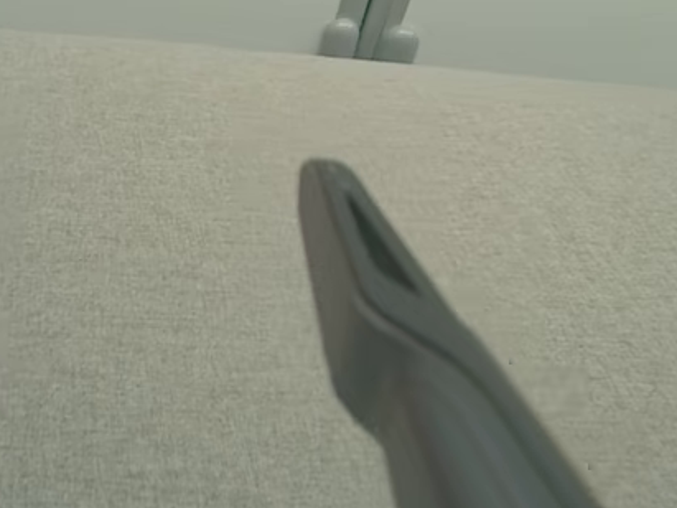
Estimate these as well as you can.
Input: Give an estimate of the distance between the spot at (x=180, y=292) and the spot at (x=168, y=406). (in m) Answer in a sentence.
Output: The distance of the spot at (x=180, y=292) from the spot at (x=168, y=406) is about 0.052 m.
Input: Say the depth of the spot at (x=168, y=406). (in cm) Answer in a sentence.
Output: Along the camera's viewing axis, the spot at (x=168, y=406) is 27.5 cm out.
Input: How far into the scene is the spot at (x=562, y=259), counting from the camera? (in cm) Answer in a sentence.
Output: In camera coordinates, the spot at (x=562, y=259) has a depth of 39.7 cm.
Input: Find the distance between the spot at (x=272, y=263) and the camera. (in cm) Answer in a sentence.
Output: From the viewpoint of this photo, the spot at (x=272, y=263) is 34.0 cm away.
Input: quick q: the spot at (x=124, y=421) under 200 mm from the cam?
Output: no
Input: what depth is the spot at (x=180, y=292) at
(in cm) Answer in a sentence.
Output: The depth of the spot at (x=180, y=292) is 31.2 cm.
